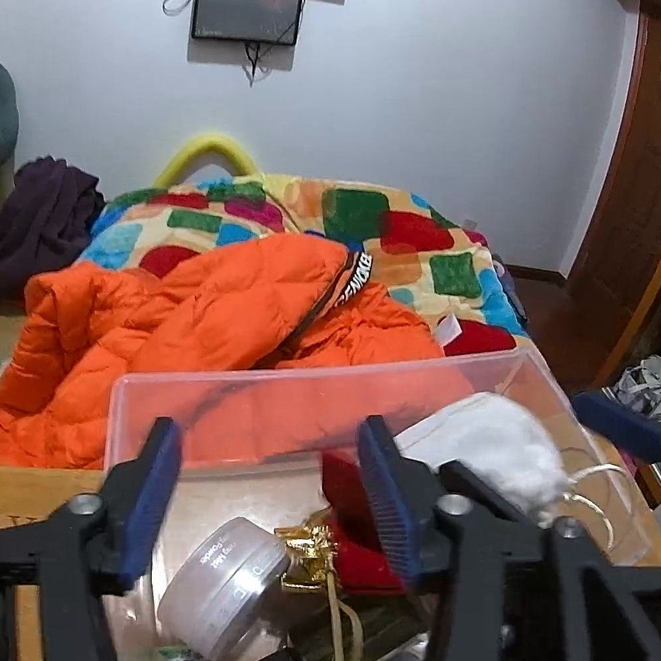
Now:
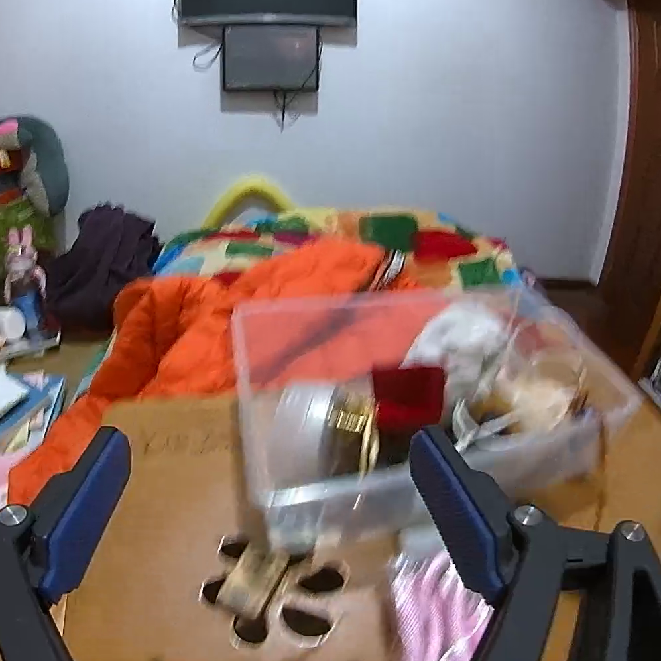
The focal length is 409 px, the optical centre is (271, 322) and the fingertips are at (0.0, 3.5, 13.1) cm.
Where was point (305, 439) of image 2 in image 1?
[211, 618]
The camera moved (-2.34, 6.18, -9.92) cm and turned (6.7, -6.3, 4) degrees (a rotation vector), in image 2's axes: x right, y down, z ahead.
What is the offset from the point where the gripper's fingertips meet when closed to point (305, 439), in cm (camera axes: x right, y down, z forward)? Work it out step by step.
Same point in image 1: (211, 618)
Lens distortion: too large to triangulate
Depth by eye ≈ 20.6 cm
Right of the camera ≈ 1.8 cm
Down from the camera ≈ 6.1 cm
From the fingertips = (right, down, depth) - fingertips = (1.8, 6.1, 20.6) - (0.0, 3.5, 13.1) = (1.8, 2.6, 7.5) cm
Is that point where the fingertips would close? no
